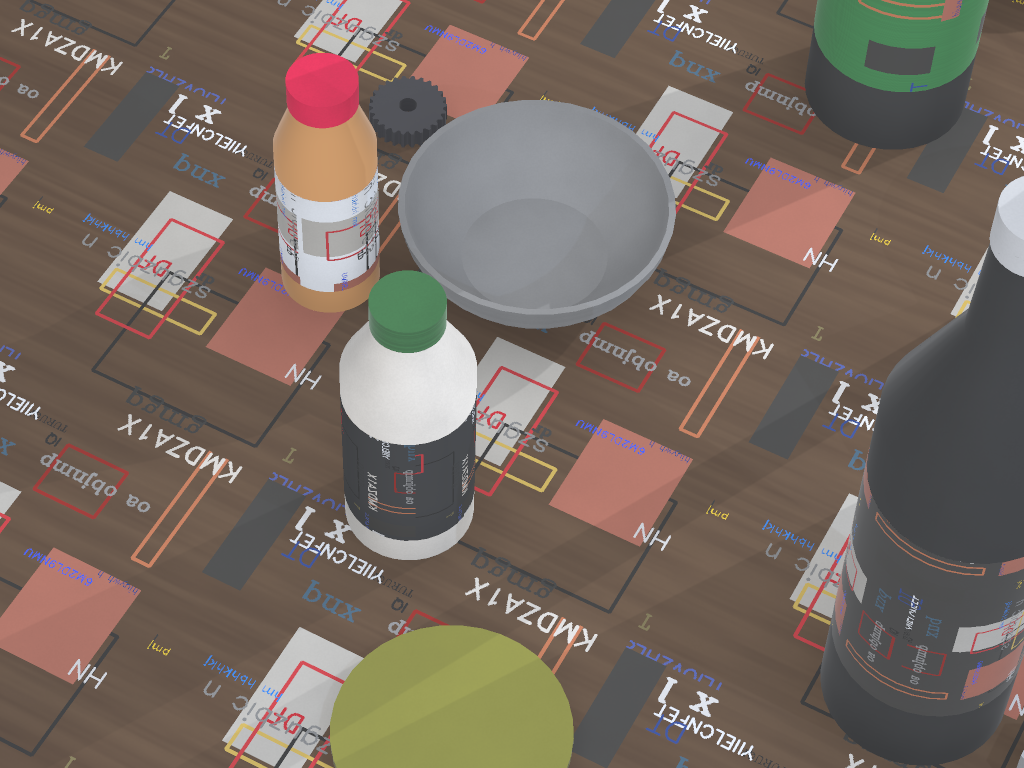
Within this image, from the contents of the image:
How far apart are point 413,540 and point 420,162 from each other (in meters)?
0.19

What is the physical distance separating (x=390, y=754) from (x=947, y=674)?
0.22 meters

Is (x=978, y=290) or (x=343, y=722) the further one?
(x=343, y=722)

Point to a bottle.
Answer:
[326, 187]

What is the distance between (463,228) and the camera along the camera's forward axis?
1270 millimetres

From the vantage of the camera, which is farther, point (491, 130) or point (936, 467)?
point (491, 130)

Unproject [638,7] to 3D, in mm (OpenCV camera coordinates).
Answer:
(61, -182, 1361)

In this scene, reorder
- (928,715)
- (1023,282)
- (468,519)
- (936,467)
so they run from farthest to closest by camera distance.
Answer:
(468,519) → (928,715) → (936,467) → (1023,282)

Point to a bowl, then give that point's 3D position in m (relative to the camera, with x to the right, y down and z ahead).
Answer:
(536, 212), at (0.011, -0.078, 1.279)

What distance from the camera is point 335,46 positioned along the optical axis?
1.34 meters

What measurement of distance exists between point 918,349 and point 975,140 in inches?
13.80

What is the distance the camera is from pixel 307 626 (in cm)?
115.3

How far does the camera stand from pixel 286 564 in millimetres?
1170

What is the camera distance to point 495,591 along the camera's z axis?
1.17 m

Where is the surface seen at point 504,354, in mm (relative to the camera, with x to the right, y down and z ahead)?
(-3, -13, 1236)

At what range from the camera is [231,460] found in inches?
47.24

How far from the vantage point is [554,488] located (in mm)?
1196

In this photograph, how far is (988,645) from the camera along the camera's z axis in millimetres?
1050

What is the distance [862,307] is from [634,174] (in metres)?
0.12
